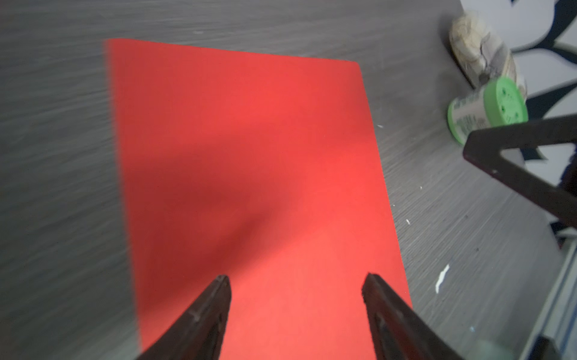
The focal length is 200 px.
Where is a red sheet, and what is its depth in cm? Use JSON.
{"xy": [255, 191], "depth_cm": 14.9}
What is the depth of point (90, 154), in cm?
11.3
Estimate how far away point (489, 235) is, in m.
0.267
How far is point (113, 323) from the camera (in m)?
0.108
